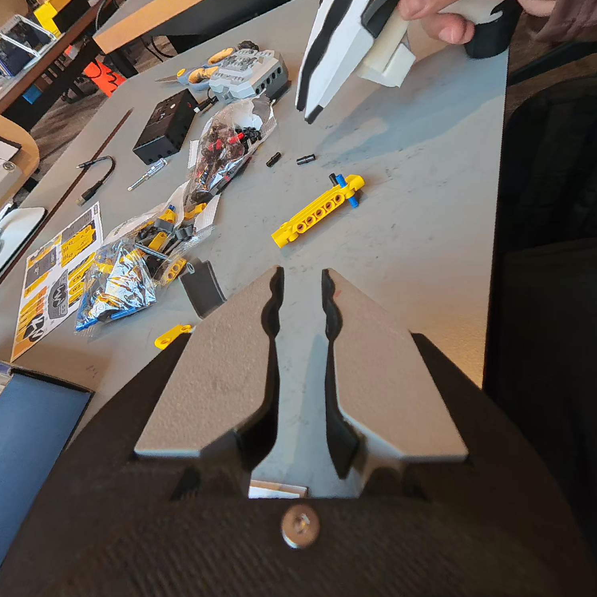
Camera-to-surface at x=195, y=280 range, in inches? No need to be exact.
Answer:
The picture puts the surface at x=195, y=280 at a depth of 8 inches.
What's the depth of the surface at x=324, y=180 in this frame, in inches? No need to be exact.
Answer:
The surface at x=324, y=180 sits 10 inches from the camera.
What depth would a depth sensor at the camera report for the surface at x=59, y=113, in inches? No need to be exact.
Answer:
The surface at x=59, y=113 sits 158 inches from the camera.
